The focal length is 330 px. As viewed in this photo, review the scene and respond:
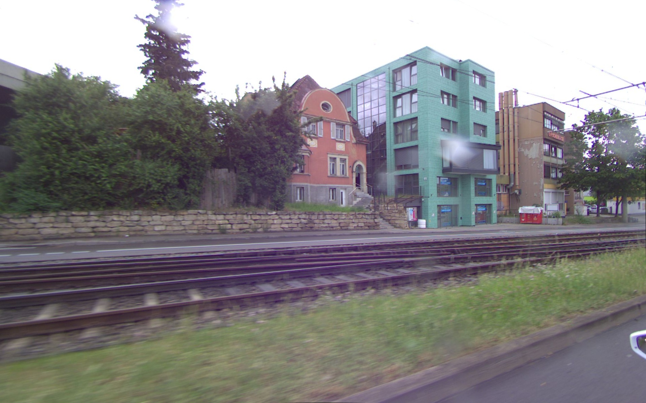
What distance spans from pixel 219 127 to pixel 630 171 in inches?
1961

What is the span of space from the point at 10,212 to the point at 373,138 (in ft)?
127

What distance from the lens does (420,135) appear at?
113ft

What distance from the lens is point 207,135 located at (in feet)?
63.5

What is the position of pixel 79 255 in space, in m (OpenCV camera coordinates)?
(-7.89, 1.58, 10.63)

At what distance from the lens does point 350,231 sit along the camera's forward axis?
21.2m

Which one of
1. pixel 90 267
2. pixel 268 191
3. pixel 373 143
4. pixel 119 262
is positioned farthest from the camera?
pixel 373 143

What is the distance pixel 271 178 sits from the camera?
22.1m

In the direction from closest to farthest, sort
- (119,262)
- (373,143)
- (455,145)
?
1. (119,262)
2. (455,145)
3. (373,143)

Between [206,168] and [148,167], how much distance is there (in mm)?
3189

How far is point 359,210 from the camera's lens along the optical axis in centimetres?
2449

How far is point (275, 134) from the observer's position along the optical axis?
2219 centimetres

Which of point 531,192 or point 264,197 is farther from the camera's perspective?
point 531,192

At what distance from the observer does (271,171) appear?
71.6 feet

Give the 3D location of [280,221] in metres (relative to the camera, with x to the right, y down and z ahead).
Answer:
(-2.89, 1.09, 21.36)

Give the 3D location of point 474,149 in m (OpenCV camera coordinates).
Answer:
(16.61, -5.82, 36.87)

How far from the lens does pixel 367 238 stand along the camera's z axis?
16.4m

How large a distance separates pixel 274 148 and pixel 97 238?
11.2 metres

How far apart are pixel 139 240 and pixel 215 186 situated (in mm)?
6388

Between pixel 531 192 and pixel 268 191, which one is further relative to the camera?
pixel 531 192

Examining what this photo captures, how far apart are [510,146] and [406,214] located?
104ft

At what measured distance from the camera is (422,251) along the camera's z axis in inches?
413

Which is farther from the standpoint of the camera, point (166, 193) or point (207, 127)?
point (207, 127)
